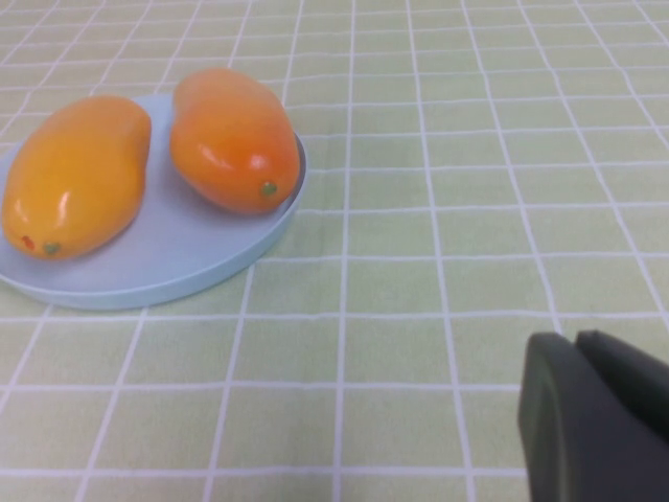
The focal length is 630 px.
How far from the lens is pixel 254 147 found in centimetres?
33.3

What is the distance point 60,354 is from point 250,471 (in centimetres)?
11.7

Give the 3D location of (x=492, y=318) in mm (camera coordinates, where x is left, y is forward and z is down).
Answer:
(-77, 304, 26)

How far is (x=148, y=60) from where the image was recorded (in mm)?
541

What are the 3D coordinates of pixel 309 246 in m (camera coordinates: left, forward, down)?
(0.013, 0.351, -0.010)

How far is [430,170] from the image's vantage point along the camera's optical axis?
1.299 feet

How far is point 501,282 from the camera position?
1.053 ft

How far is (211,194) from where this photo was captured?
34.3 centimetres

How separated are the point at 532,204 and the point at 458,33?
235mm

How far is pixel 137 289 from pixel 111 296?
0.042 ft

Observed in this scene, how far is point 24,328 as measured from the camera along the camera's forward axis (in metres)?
0.319

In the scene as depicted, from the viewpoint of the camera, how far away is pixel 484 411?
0.267 metres

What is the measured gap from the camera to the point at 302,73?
0.505 m

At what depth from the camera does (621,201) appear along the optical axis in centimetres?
36.2

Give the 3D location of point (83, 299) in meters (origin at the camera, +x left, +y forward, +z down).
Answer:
(0.121, 0.309, 0.017)

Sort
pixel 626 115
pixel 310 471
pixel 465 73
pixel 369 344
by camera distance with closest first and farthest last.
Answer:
pixel 310 471 < pixel 369 344 < pixel 626 115 < pixel 465 73

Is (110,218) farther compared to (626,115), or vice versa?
(626,115)

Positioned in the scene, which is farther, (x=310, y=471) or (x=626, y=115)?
(x=626, y=115)

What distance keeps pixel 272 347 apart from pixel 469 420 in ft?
0.315

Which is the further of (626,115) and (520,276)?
(626,115)

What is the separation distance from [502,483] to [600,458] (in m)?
0.181

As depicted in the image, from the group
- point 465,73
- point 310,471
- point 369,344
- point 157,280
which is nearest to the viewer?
point 310,471

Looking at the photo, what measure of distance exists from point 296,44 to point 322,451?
1.284 feet
